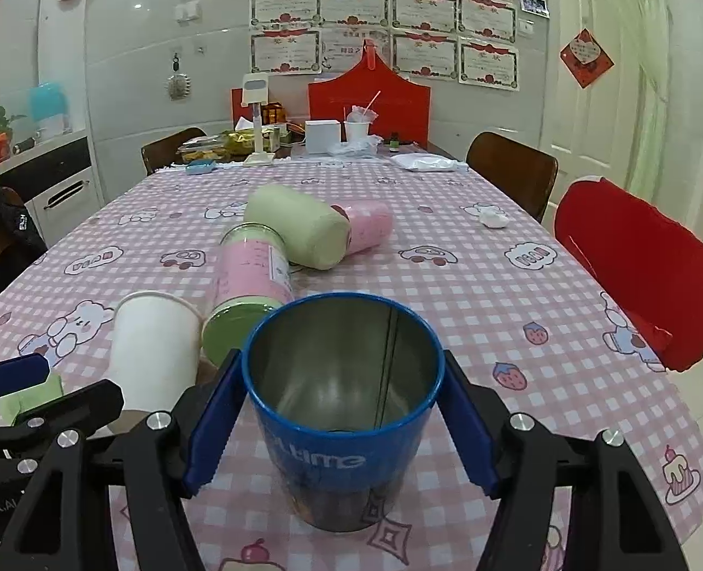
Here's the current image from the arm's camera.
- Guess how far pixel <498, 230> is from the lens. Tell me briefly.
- Maybe 470 millimeters.
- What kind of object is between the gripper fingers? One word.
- Cup
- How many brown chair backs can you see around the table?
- Two
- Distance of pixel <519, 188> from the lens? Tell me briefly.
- Depth: 750 millimeters.
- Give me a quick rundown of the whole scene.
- A long table with a pink-and-white checked cloth fills most of the view, with cups and a can near the gripper and assorted household items at the far end. Chairs stand around it, including one with a red cover on the right. Certificates hang on the pale wall at the back, and there's a light-coloured door to the right.
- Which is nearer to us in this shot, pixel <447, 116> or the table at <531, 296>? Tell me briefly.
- Going with the table at <531, 296>.
